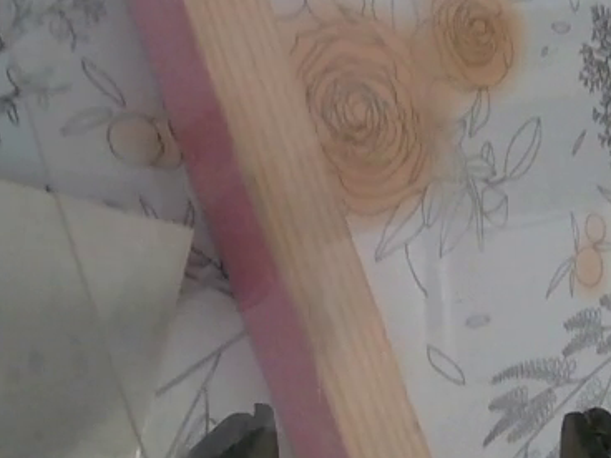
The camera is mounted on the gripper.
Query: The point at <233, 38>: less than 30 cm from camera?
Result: Yes
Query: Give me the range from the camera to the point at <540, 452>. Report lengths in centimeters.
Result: Somewhere near 16.6 cm.
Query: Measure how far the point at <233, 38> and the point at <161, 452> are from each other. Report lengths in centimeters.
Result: Best guess: 7.5 cm.
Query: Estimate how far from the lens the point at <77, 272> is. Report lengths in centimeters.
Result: 12.0 cm.
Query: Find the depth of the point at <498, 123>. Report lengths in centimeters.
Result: Around 17.1 cm.
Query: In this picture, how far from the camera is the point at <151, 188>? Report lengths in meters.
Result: It's about 0.128 m away.
